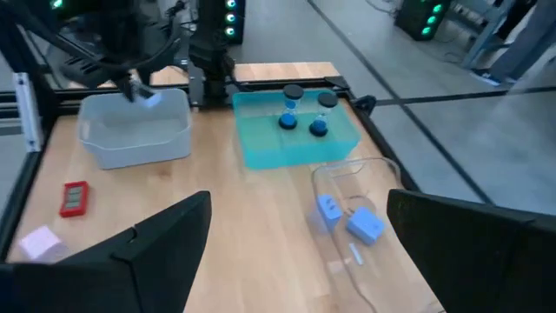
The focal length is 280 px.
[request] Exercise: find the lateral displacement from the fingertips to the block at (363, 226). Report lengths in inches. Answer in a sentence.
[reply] In the left-right direction, the block at (363, 226) is displaced from the claw by 5.7 inches to the right.
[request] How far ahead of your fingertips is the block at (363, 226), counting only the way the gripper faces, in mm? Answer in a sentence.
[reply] Looking down the gripper's axis, the fingertips are behind the block at (363, 226) by 329 millimetres.
